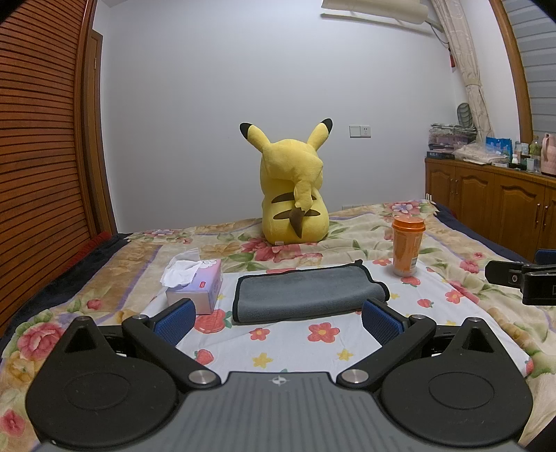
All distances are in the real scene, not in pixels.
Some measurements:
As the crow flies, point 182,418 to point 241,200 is 74.4 in.
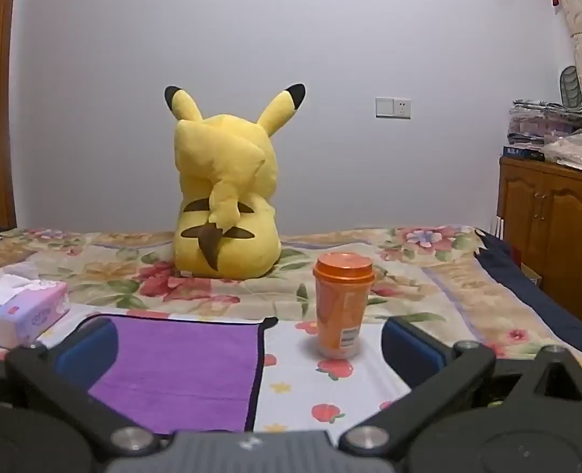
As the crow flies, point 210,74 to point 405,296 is 56.6 in.
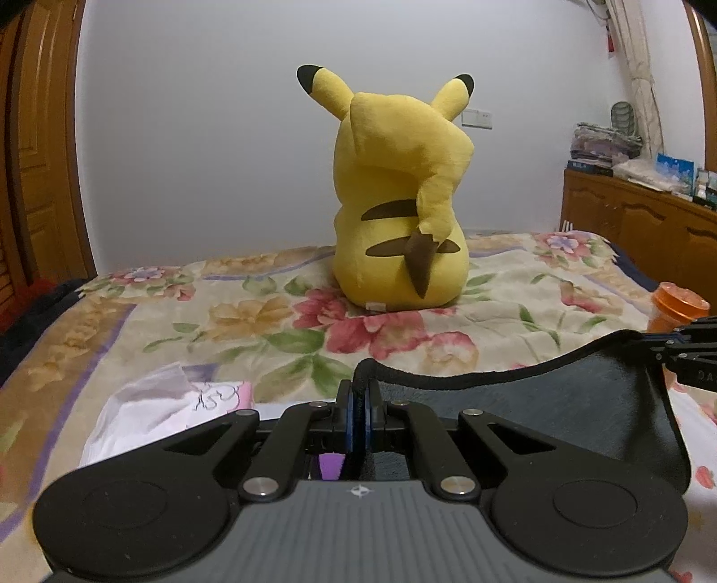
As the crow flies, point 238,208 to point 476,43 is 56.6 in.
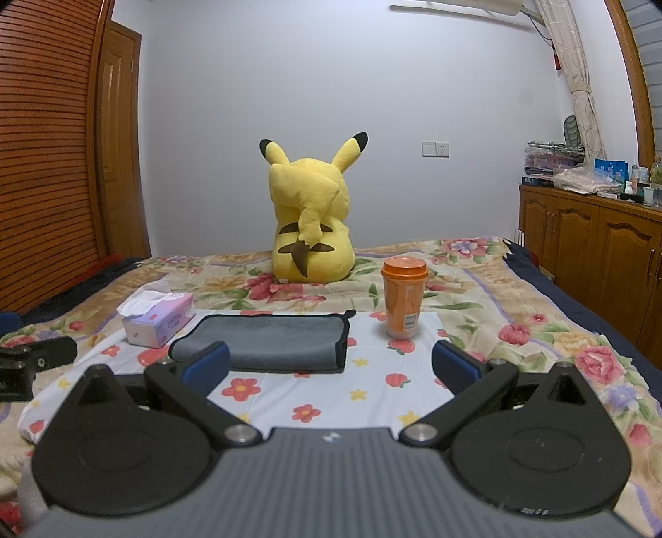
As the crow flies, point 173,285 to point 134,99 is 67.6 in.
